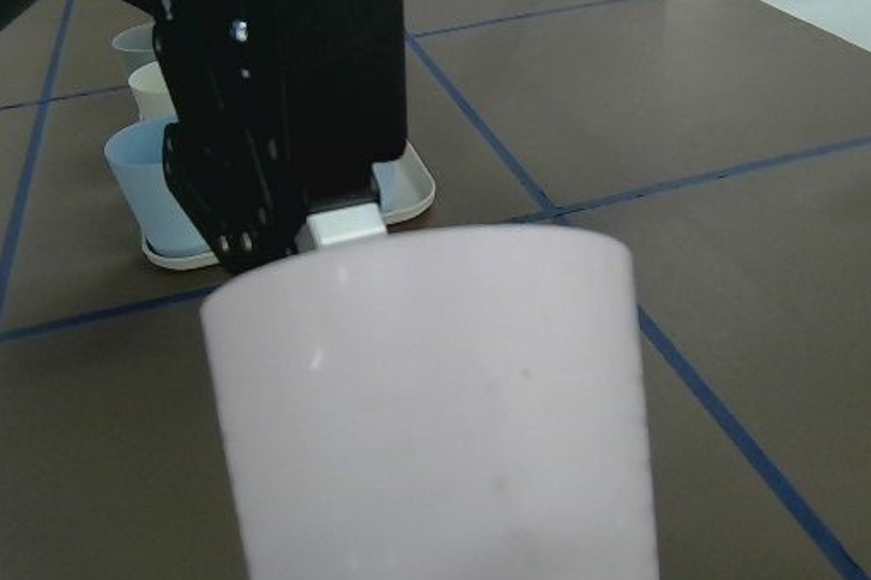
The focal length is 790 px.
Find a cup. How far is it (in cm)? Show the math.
Location: (132, 151)
Edge pixels: (136, 123), (170, 257)
Apparent size = sqrt((170 - 136)**2 + (257 - 123)**2) = 138 px
True size ~ 9.8 cm
Distance = focal length * true size / apparent size = 790 * 9.8 / 138 = 56.1 cm
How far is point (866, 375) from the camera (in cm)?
43.0
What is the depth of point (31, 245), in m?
0.601
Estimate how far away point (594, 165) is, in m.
0.636
